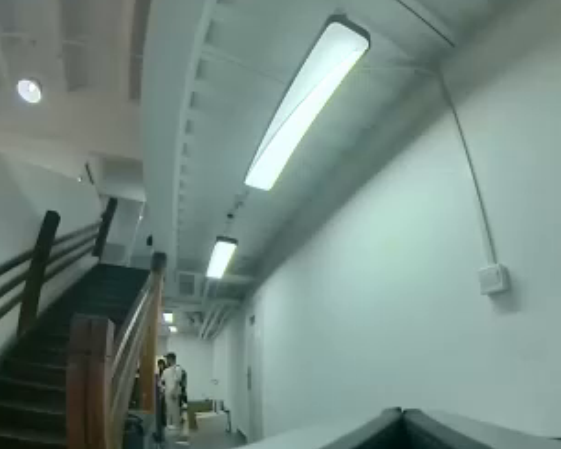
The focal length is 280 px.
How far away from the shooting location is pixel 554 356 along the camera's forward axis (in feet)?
1.413

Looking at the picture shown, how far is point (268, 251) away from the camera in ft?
13.396

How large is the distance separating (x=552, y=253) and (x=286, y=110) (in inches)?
50.91

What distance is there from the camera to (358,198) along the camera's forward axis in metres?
1.786

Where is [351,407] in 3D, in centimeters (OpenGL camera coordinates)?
(33.5, -105.6, -136.0)

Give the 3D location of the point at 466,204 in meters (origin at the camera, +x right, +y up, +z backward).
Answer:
(0.687, 0.101, -0.892)

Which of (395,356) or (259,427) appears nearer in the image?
(395,356)

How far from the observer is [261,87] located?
173.4 cm

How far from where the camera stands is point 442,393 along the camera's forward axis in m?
0.779

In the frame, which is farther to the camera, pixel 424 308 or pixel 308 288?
pixel 308 288

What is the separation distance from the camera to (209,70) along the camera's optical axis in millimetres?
1665

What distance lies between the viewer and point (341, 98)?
1.690 meters

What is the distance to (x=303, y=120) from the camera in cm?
142.6

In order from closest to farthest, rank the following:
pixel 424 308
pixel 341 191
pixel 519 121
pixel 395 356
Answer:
pixel 519 121 → pixel 424 308 → pixel 395 356 → pixel 341 191

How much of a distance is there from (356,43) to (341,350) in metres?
1.620

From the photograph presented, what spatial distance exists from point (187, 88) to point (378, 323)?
1.678m

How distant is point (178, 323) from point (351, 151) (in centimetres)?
472.2

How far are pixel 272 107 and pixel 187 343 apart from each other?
5.062 metres

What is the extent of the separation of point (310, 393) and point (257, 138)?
1.956 m

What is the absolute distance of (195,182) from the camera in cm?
275.7

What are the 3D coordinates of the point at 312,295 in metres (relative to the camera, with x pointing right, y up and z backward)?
(0.237, -0.569, -2.196)

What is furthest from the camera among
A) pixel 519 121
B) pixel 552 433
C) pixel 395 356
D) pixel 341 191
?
pixel 341 191

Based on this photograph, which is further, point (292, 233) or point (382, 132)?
point (292, 233)
